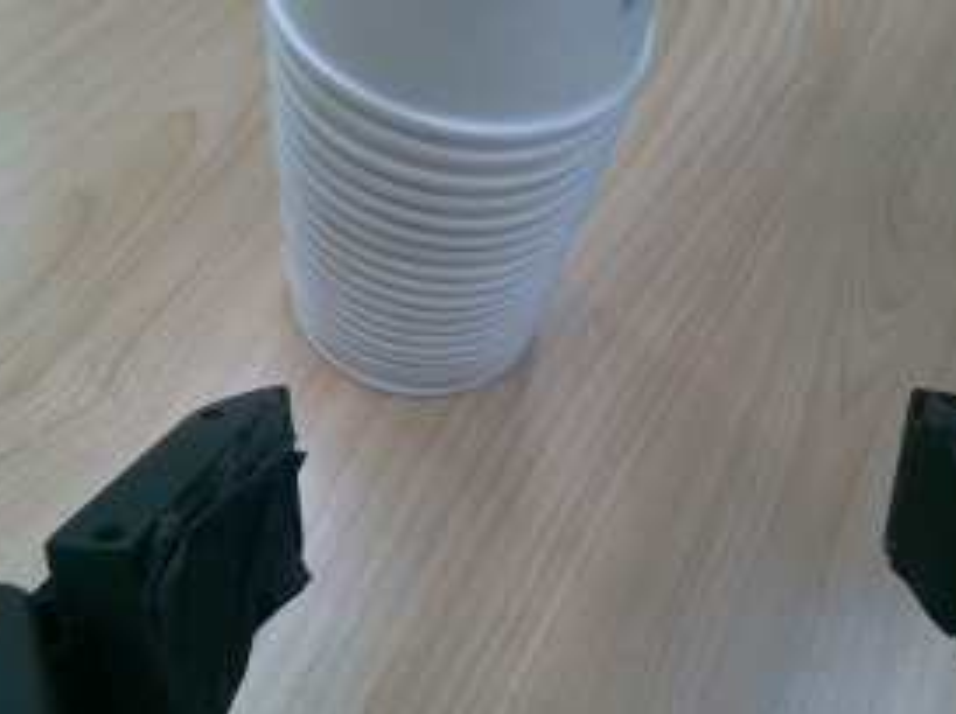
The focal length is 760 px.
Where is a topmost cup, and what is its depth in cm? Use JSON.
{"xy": [488, 68], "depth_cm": 11.7}
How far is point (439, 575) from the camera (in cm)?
18.7
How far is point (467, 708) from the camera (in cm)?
17.5
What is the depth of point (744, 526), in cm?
21.1
